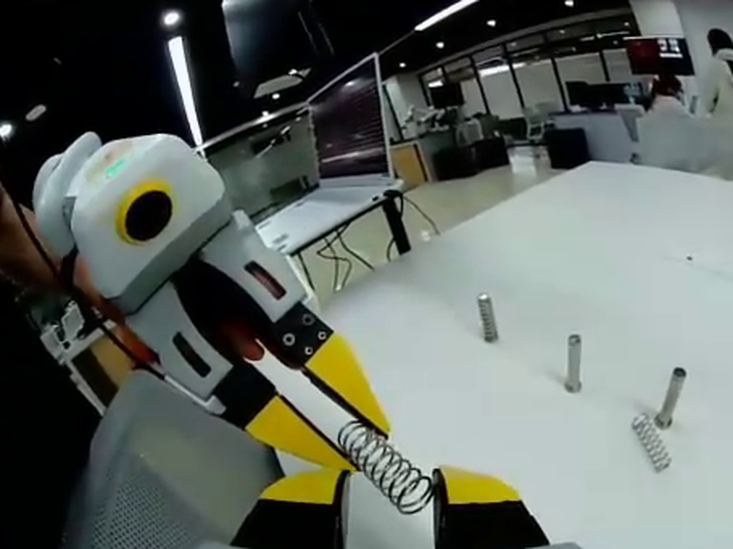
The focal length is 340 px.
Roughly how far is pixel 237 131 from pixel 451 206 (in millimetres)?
4108

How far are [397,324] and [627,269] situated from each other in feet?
1.123

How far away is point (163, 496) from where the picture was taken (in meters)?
0.190

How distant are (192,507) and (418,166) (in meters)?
5.307

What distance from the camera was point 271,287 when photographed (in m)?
0.154

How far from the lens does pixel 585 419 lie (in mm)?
221

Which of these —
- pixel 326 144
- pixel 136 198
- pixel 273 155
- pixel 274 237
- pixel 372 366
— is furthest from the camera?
pixel 273 155

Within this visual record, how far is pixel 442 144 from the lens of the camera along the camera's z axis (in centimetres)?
496.9

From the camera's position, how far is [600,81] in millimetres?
3793

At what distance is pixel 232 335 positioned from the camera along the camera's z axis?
0.559 feet

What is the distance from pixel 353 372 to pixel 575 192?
2.678 ft

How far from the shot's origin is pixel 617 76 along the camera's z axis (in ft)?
11.786

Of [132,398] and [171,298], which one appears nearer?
[171,298]

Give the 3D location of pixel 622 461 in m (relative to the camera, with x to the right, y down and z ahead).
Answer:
(0.191, 0.132, 0.171)

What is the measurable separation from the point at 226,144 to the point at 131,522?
247.90 inches

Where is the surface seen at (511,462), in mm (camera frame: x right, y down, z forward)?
(113, 143, 217)

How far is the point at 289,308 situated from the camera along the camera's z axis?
0.485 feet

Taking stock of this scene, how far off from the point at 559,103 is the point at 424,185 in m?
2.697

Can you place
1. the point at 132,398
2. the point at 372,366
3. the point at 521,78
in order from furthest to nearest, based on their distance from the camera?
1. the point at 521,78
2. the point at 372,366
3. the point at 132,398

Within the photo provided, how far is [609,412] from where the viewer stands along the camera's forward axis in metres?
0.214

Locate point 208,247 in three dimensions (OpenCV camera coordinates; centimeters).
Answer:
(-7.8, -1.6, 15.7)

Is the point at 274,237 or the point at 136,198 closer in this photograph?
the point at 136,198
